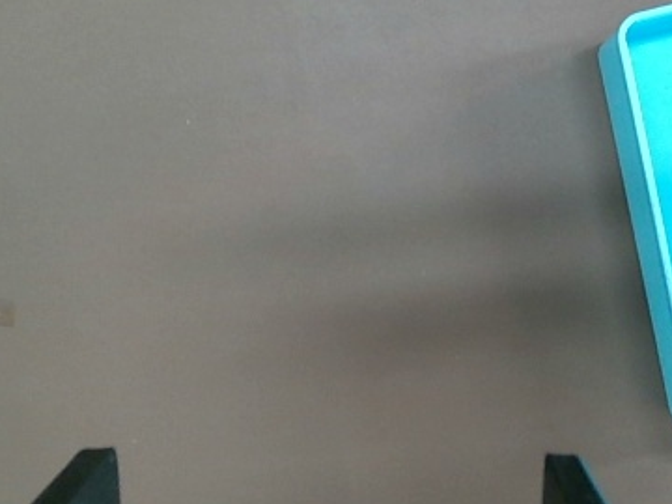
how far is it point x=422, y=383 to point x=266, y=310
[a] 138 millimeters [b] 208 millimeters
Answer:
a
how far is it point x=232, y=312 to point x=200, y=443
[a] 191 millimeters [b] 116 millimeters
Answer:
b
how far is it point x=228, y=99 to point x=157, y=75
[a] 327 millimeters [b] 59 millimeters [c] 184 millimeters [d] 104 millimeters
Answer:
b
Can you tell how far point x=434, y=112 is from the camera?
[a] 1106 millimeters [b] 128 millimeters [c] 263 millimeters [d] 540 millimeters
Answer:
d
